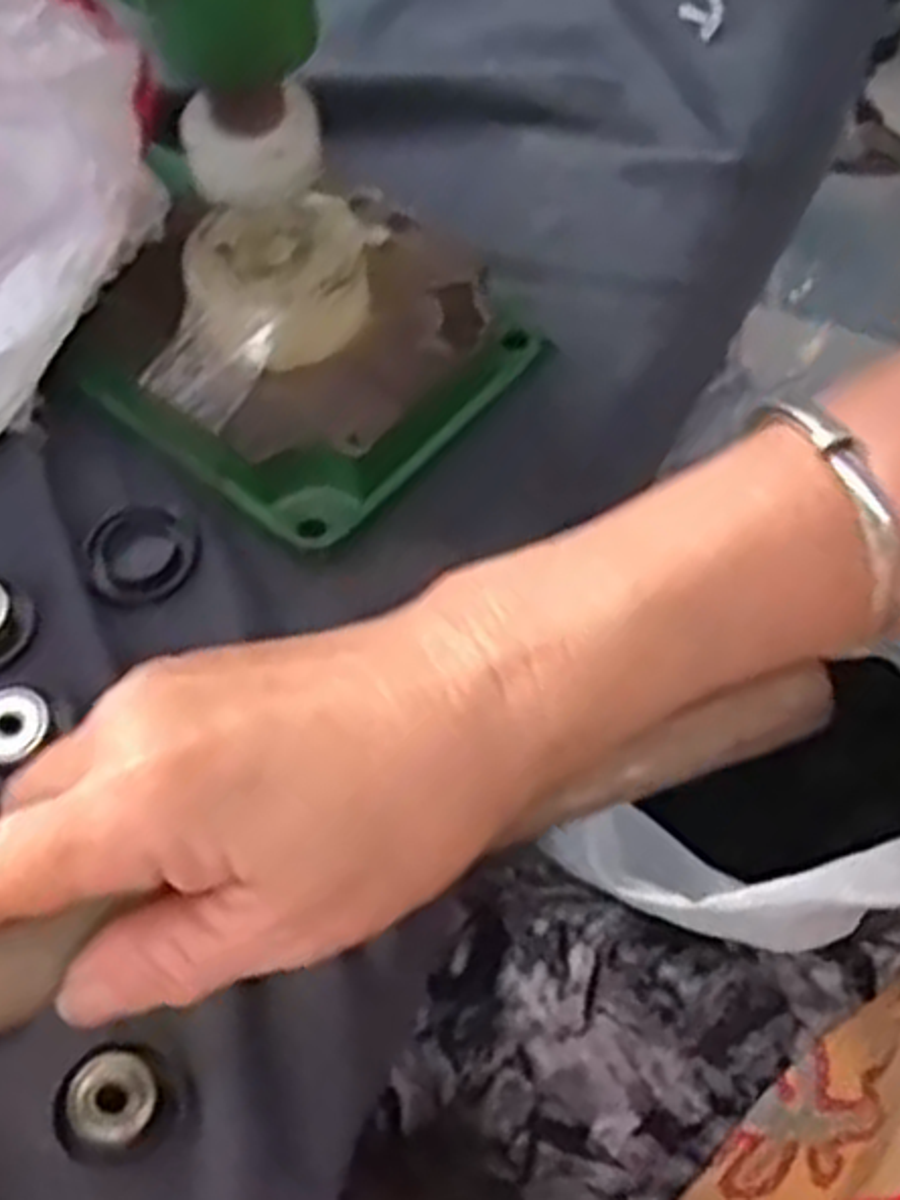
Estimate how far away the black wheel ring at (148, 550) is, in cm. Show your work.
Endpoints: (84, 553), (199, 553)
Real size ≈ 3.5 cm
Size in the image = 199 − 84 = 115 px
Focal length ≈ 1450 px
Distance = focal length × real size ÷ size in the image = 1450 × 3.5 ÷ 115 = 44.1 cm
